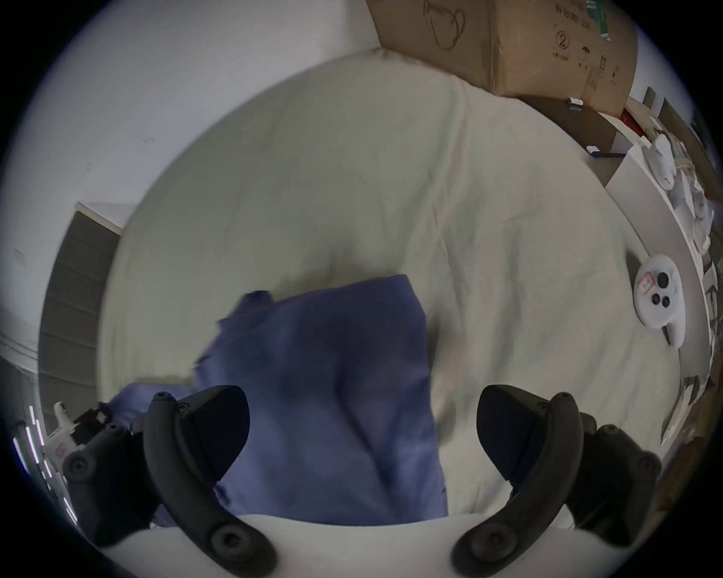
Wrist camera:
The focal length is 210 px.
**Question:** how far away is the spot at pixel (445, 413) from the camera in this shot
**Answer:** 11.2 centimetres

**Question:** need distance the spot at pixel (311, 210) to the spot at pixel (258, 450)
**Answer:** 20.8 centimetres

**Question:** farther from camera: the spot at pixel (252, 213) than the spot at pixel (258, 450)?
**Answer:** yes

**Question:** Tell me how far into the scene the spot at pixel (311, 210) sits, measured from the camera.
**Answer:** 18.7 centimetres

**Question:** Which of the spot at pixel (275, 125) and the spot at pixel (456, 414) is at the greater distance from the camera?
**Answer:** the spot at pixel (275, 125)

